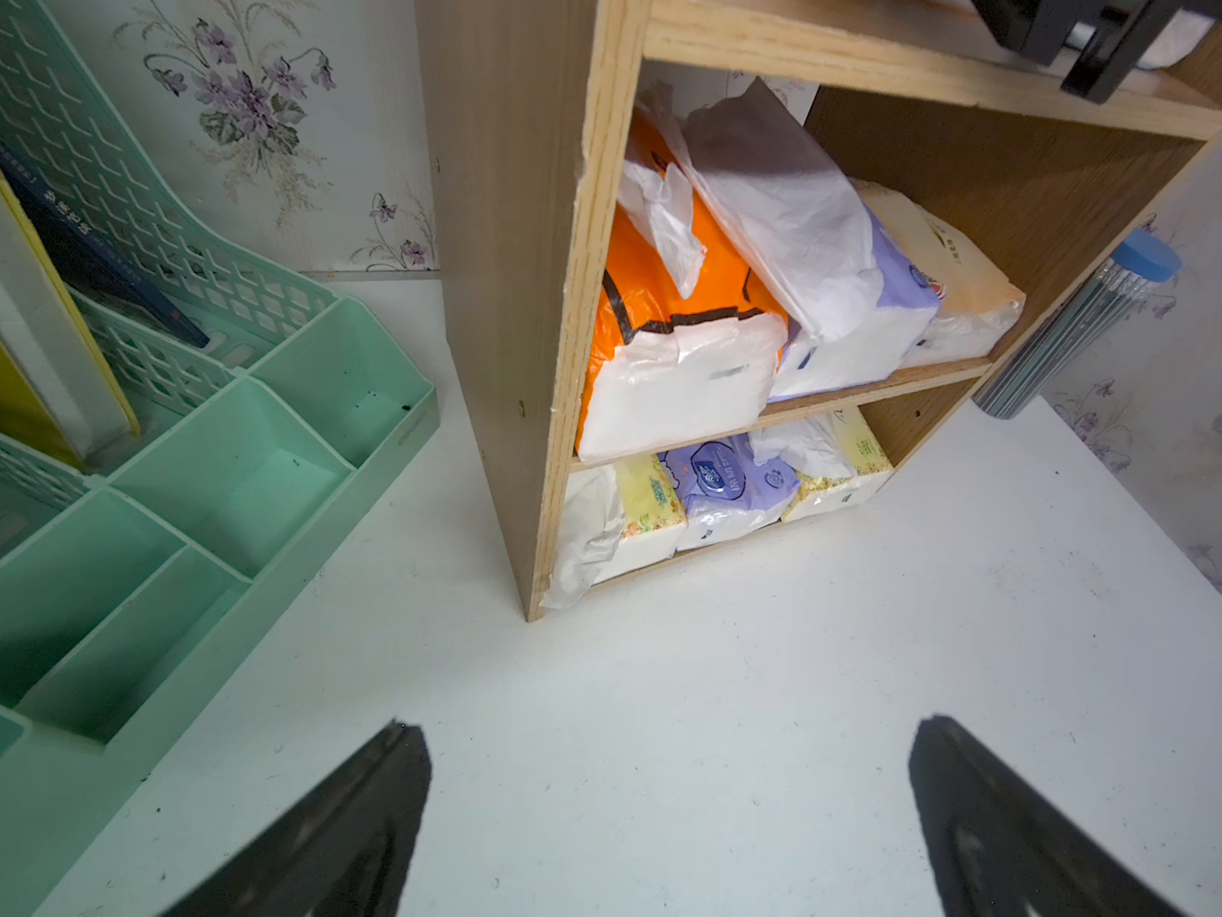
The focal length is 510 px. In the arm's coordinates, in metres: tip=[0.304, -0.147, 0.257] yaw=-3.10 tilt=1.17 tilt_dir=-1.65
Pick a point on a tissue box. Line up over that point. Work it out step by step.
Tissue box: at (654, 529)
Spot straight below the gripper: (552, 846)
Offset right in the picture ≈ 0.036 m
Offset up in the picture ≈ 0.151 m
Picture right, in the arm's axes = (cos(yaw), sin(yaw)) = (cos(-3.10), sin(-3.10)) = (-0.999, -0.042)
Picture up, in the arm's axes = (-sin(yaw), cos(yaw)) = (0.042, -0.999)
Move = offset right × picture right + offset up × picture up = 0.036 × (-0.999, -0.042) + 0.151 × (0.042, -0.999) = (-0.030, -0.152) m
Target = tip + move = (0.304, -0.147) + (-0.030, -0.152) = (0.274, -0.299) m
Distance to move = √((-0.030)² + (-0.152)²) = 0.155 m
Lined up before the move (within 0.02 m)? 0.155 ≥ 0.02, so no
